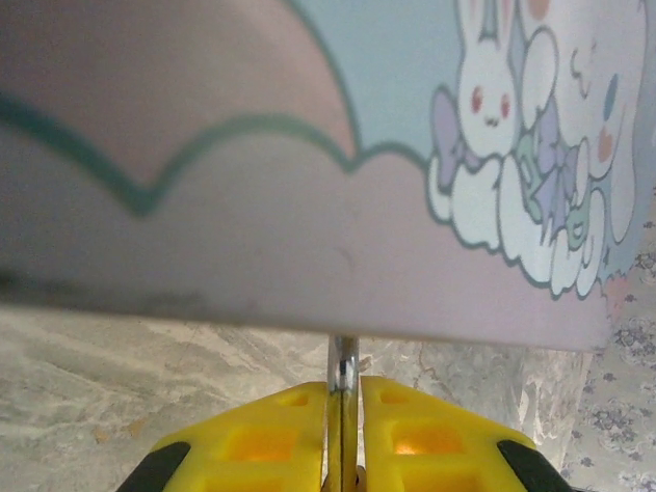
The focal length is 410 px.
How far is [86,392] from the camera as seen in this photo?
88 mm

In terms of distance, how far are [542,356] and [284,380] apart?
0.285m

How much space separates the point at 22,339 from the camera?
3.07 inches

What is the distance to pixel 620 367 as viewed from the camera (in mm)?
543

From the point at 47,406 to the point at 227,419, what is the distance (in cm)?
4.2

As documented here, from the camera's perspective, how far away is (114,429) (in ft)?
0.306

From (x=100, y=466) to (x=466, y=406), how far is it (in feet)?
0.660

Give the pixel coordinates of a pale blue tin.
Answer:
[411,121]

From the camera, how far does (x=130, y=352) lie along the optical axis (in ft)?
0.305

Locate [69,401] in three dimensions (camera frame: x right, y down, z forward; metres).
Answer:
(-0.054, 0.033, 0.085)

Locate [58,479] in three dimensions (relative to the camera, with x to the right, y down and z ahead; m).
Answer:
(-0.057, 0.050, 0.087)

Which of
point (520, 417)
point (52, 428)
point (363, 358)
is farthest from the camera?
point (520, 417)

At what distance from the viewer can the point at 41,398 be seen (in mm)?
82

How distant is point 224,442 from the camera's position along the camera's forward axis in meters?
0.063

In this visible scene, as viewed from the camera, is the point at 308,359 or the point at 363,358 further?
the point at 363,358

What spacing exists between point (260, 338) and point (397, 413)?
58mm

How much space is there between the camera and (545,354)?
1.119 feet

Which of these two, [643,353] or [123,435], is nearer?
[123,435]
